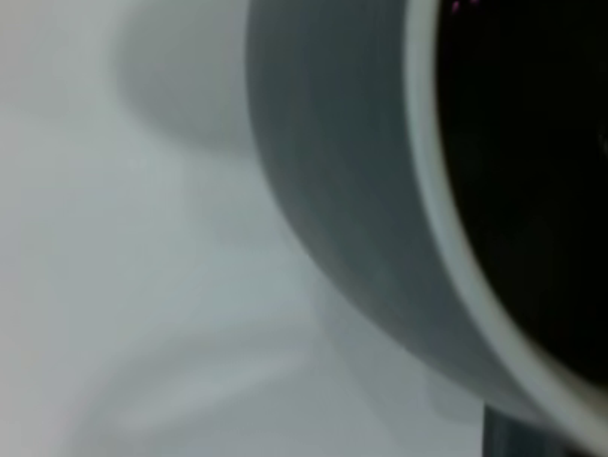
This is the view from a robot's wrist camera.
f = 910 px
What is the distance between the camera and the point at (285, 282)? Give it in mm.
184 mm
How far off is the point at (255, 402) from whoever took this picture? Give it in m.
0.185 m
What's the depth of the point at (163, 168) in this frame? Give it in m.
0.175 m
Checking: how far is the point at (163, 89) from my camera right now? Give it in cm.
17.5 cm
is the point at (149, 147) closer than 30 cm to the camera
Yep
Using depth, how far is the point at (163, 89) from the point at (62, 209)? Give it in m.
0.030 m
